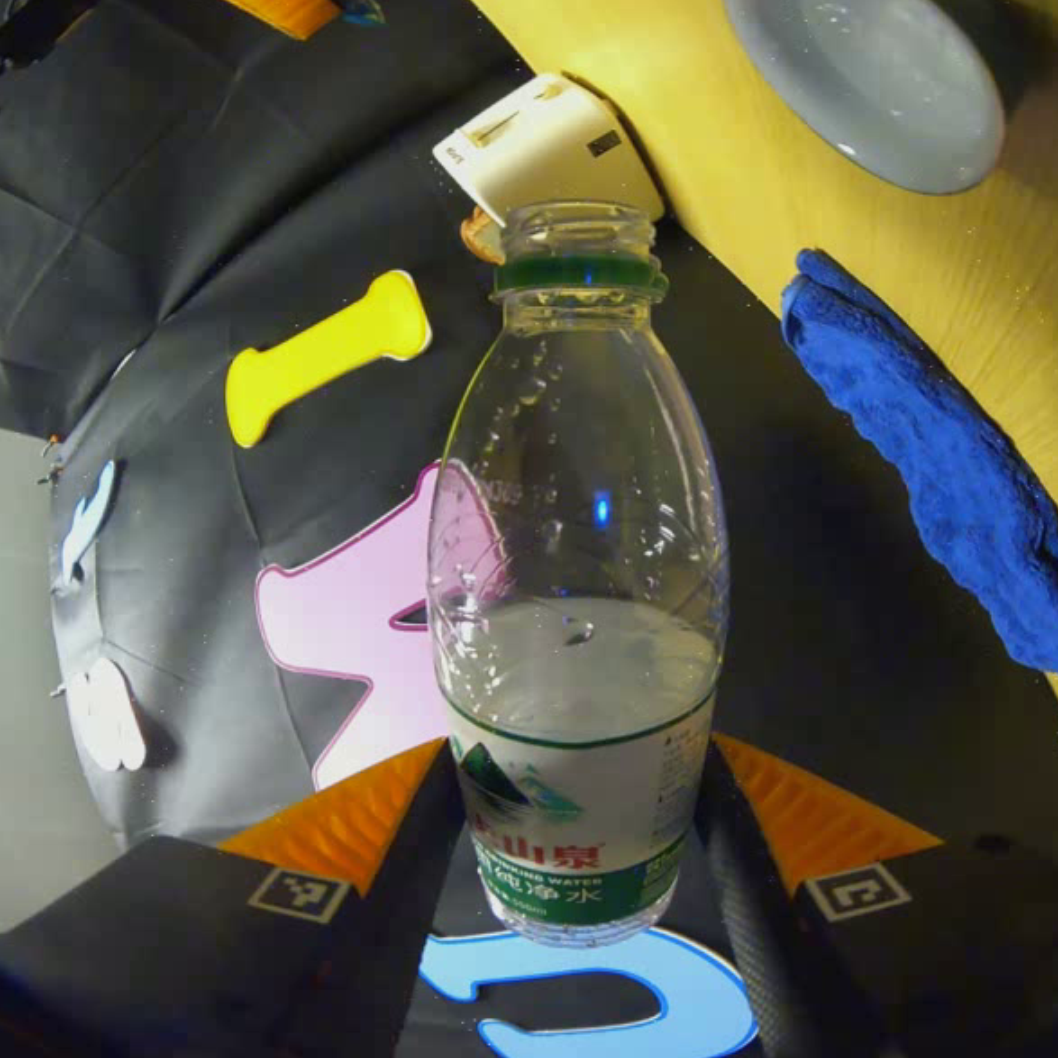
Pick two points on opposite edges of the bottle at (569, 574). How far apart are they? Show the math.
Real span ≈ 5.5 cm
Opposite edges: (429, 574), (727, 574)
Span in pixels = 727 − 429 = 298 px
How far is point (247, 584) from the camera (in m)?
0.531
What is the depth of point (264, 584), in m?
0.524
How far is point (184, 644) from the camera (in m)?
0.558
